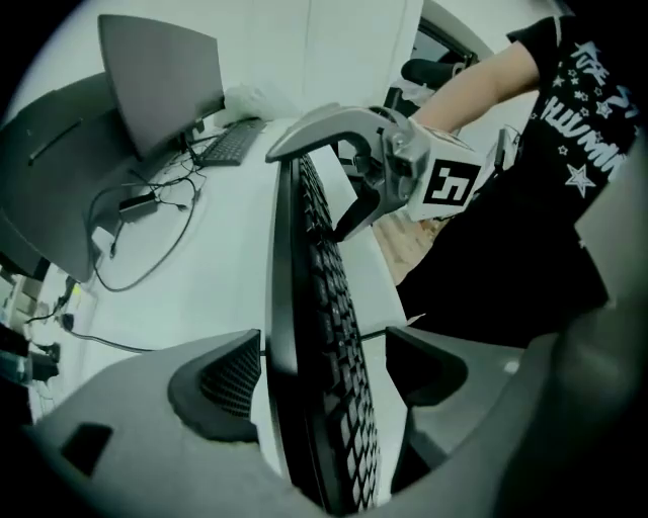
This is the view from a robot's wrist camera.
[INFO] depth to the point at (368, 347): 7in
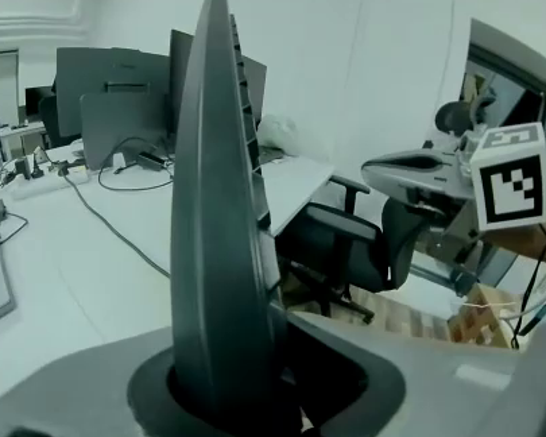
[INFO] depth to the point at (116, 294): 9in
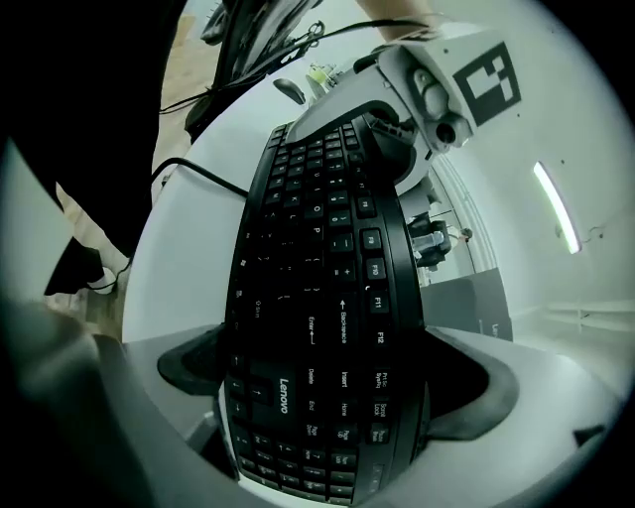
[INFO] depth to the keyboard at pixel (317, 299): 4in
